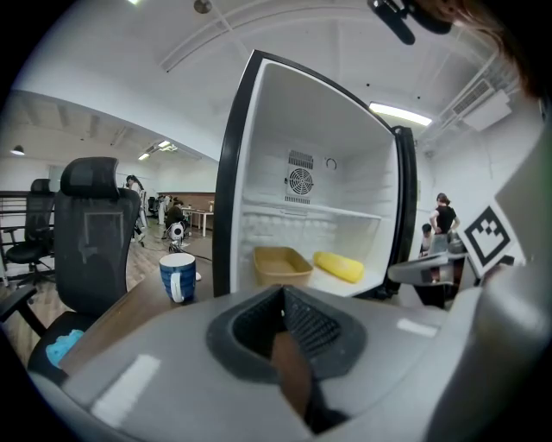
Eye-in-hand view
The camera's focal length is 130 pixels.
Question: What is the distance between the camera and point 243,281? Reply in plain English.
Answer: That's 250 millimeters.

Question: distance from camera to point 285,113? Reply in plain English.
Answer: 256 millimeters, roughly.

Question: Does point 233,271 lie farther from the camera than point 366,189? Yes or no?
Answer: No

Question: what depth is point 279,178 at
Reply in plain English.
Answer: The camera is 375 millimeters from point 279,178.

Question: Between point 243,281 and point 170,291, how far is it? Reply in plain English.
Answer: Looks like 158 millimeters.

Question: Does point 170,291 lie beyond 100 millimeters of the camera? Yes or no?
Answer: Yes

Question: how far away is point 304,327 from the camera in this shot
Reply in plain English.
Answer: I'd estimate 73 millimeters.

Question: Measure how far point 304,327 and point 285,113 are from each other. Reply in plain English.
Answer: Around 374 millimeters.

